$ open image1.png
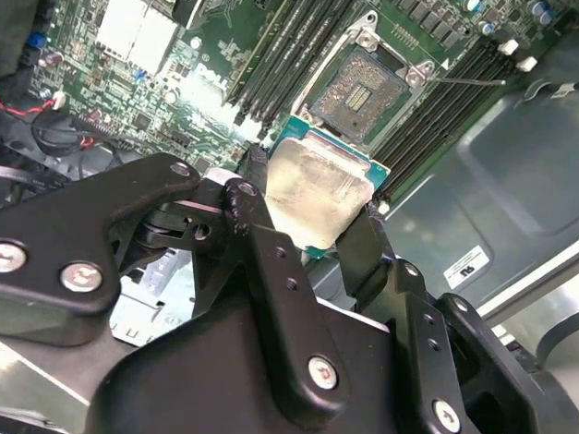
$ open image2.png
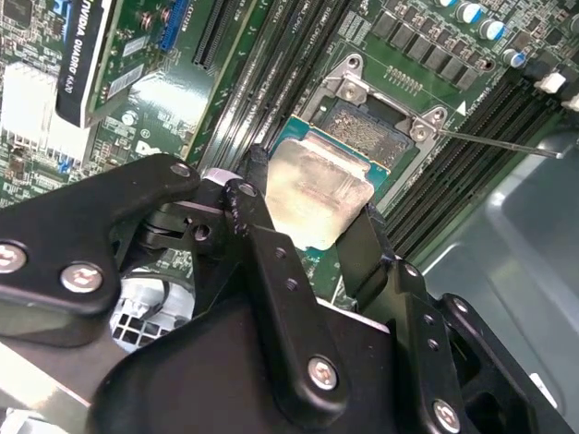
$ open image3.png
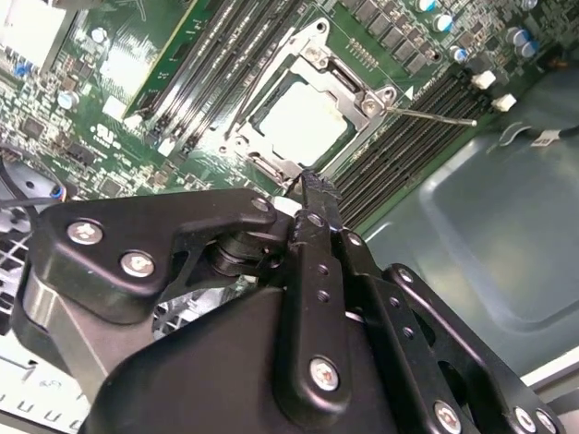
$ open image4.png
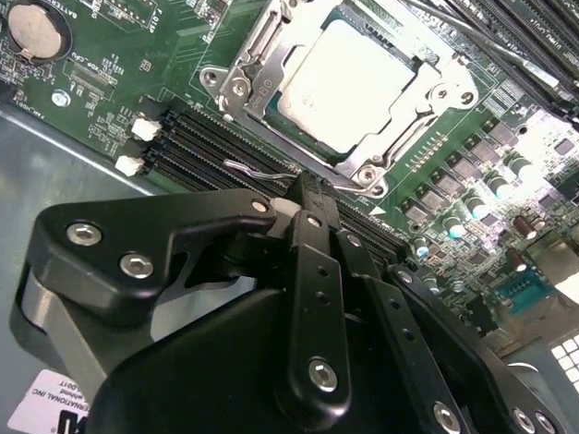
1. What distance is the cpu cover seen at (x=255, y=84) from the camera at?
5.9 in
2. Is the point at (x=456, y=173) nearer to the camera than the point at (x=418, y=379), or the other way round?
The point at (x=418, y=379)
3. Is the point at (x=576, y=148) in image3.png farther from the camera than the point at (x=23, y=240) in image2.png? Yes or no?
Yes
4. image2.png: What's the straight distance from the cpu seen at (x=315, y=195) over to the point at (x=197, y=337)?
3.5 in
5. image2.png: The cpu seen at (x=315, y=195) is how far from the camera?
5.7 in
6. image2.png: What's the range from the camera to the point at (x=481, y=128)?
8.0 in
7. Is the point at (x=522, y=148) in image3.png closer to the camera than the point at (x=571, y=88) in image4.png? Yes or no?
No
